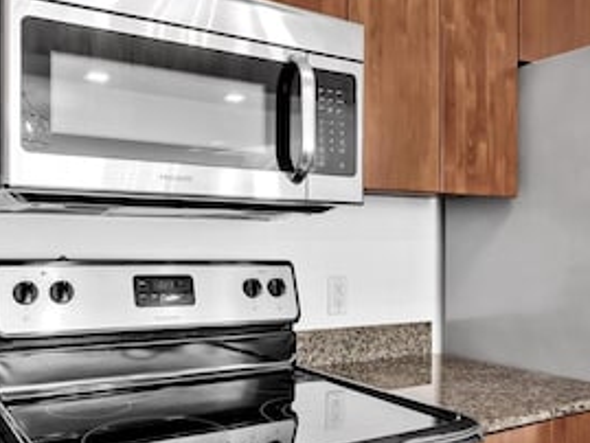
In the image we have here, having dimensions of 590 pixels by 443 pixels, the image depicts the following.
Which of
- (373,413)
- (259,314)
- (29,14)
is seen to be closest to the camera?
(29,14)

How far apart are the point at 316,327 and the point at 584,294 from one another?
0.74 m

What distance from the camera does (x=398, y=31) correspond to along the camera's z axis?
71.5 inches

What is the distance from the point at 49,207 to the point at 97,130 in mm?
263

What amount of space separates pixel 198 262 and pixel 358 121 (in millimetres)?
541

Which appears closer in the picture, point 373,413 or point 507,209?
point 373,413

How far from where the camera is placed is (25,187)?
1186 mm

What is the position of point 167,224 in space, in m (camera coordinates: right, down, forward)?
(-0.34, 0.01, 1.76)

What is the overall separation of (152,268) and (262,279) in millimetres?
320

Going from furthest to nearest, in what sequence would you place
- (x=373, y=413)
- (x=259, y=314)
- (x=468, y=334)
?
1. (x=468, y=334)
2. (x=259, y=314)
3. (x=373, y=413)

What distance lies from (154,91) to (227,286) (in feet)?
2.03

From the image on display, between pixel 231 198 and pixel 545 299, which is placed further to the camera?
pixel 545 299

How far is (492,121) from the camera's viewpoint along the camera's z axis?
6.71 ft

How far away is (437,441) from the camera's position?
4.16 feet

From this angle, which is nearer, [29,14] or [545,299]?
[29,14]

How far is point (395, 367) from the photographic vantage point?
6.78 feet

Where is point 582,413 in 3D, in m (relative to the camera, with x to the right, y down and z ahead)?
(0.69, 0.47, 1.68)

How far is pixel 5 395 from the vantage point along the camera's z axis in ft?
4.68

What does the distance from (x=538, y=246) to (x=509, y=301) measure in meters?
0.19

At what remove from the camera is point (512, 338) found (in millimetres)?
2088

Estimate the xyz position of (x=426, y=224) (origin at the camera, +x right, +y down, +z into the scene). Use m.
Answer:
(0.43, 0.02, 2.32)

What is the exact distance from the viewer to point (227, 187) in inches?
56.3

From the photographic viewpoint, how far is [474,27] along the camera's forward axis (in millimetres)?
1992
